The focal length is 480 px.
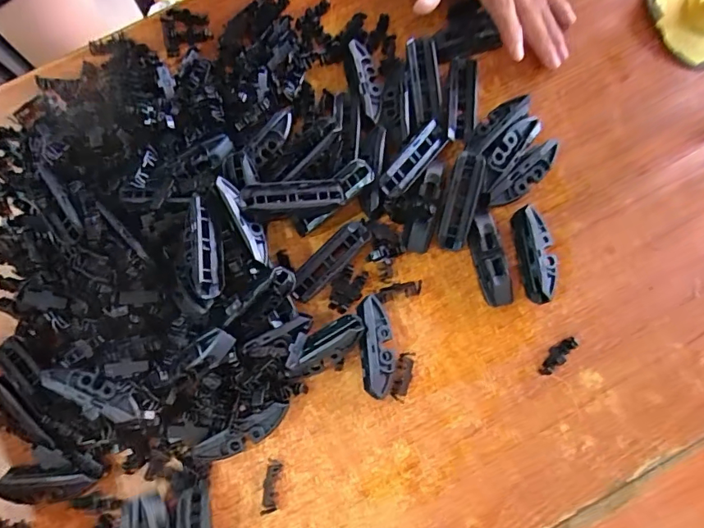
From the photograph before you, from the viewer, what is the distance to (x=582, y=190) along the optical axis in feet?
1.25

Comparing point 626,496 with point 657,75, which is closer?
point 626,496

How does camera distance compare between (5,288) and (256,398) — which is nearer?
(256,398)

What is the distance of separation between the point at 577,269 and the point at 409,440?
7.06 inches

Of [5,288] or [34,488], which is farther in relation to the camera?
[5,288]

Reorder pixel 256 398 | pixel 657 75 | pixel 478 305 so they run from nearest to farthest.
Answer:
pixel 256 398
pixel 478 305
pixel 657 75

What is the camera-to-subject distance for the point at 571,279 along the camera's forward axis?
363mm

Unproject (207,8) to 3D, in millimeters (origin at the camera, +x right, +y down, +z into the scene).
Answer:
(-125, -221, 417)

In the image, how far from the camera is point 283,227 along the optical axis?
37.8 cm

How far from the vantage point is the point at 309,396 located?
1.159 ft

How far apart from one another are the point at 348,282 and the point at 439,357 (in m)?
0.09

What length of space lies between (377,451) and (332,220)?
173 millimetres

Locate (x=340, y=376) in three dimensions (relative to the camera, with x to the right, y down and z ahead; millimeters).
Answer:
(-8, 83, 355)

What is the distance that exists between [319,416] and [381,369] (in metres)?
0.06

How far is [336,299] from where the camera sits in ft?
1.18

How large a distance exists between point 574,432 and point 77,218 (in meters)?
0.39

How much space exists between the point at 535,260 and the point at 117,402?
308mm

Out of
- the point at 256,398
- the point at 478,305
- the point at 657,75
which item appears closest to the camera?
the point at 256,398

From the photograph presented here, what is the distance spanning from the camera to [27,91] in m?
0.40

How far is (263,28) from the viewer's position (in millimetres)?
406

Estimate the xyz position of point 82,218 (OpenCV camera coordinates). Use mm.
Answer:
(-193, -33, 346)

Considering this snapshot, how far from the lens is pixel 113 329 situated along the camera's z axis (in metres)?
0.33

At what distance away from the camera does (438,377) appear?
353mm
